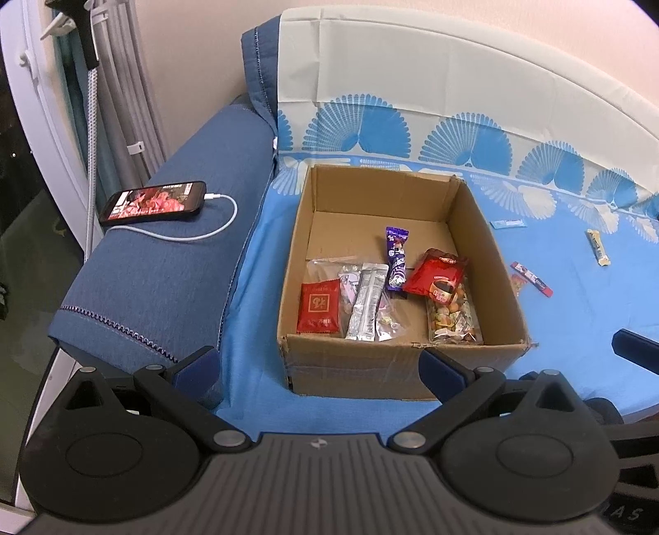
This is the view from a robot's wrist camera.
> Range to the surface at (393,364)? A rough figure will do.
31 centimetres.
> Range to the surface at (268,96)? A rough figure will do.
63 centimetres.
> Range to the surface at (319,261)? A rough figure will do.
48 centimetres.
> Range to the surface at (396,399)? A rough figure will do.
37 centimetres.
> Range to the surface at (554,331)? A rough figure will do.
42 centimetres.
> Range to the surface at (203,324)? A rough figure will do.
36 centimetres.
